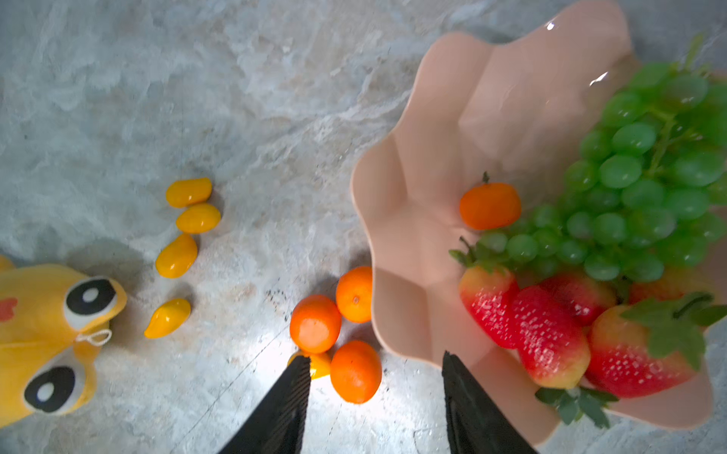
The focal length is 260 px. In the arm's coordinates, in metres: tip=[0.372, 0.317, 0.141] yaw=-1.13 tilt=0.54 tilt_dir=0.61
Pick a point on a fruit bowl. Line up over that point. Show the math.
Fruit bowl: at (425, 197)
Where the gripper would land: (381, 316)
Offset right in the picture: about 0.034 m
Offset up in the picture: about 0.078 m
Picture right, in the arm's axes = (cos(yaw), sin(yaw)) = (cos(-1.13), sin(-1.13)) = (0.427, -0.904)
Picture up, in the arm's axes = (-sin(yaw), cos(yaw)) = (0.904, 0.427)
Move = offset right * picture right + offset up * picture up = 0.034 * (0.427, -0.904) + 0.078 * (0.904, 0.427) = (0.085, 0.003) m
Target = tip + move = (0.372, 0.317) + (0.085, 0.003) = (0.457, 0.320) m
Distance to move = sqrt(0.085^2 + 0.003^2) = 0.085 m
Lined up before moving (within 0.02 m)? 0.085 >= 0.02, so no
